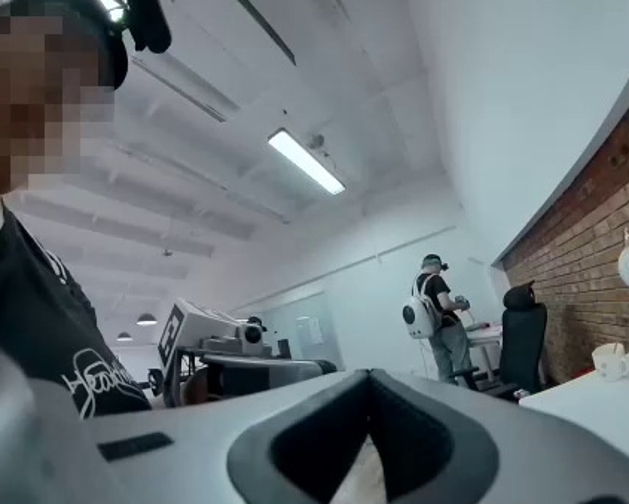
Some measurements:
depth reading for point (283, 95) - 1.86 m
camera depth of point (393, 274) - 3.10 m
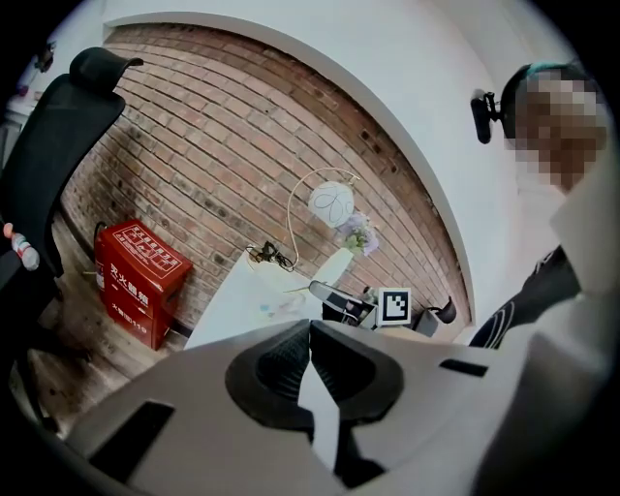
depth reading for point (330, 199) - 0.36 m
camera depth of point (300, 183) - 0.52 m
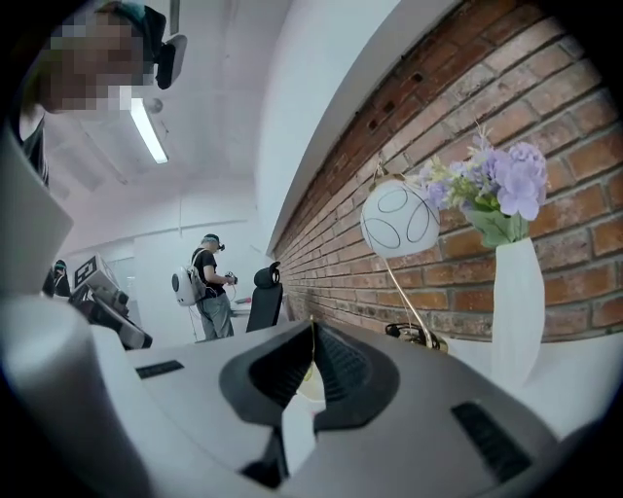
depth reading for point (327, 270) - 0.79 m
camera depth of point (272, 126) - 0.96 m
